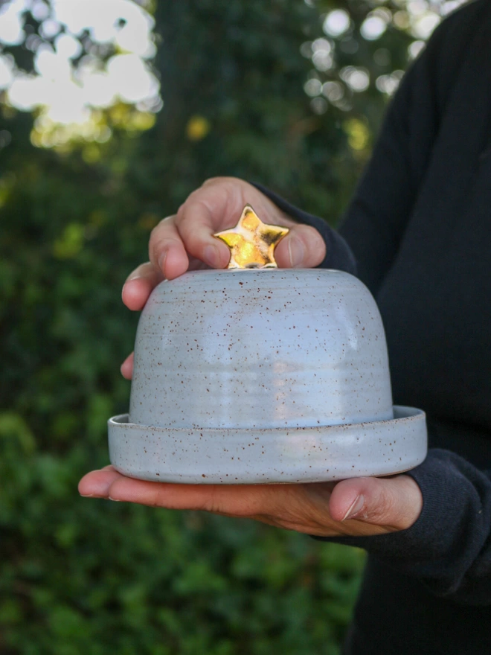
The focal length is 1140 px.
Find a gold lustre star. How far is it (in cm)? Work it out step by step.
Position in the image: (252, 242)
Opposite edges: (228, 247), (289, 231)
Apparent size = √((289 − 228)² + (247 − 231)²) = 63 px
Physical size ≈ 3.3 cm
Depth = focal length × physical size / apparent size = 1140 × 3.3 / 63 = 59.7 cm
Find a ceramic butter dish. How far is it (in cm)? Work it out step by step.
Position in the image: (262, 382)
Opposite edges: (133, 380), (423, 414)
Apparent size = √((423 − 133)² + (414 − 380)²) = 292 px
Physical size ≈ 13.9 cm
Depth = focal length × physical size / apparent size = 1140 × 13.9 / 292 = 54.3 cm
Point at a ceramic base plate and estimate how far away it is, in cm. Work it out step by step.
Position in the image: (268, 451)
Opposite edges: (110, 455), (425, 446)
Apparent size = √((425 − 110)² + (455 − 446)²) = 315 px
Physical size ≈ 14.6 cm
Depth = focal length × physical size / apparent size = 1140 × 14.6 / 315 = 52.8 cm
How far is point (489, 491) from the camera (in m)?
0.597
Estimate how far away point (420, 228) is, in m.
0.716
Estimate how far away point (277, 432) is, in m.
0.519
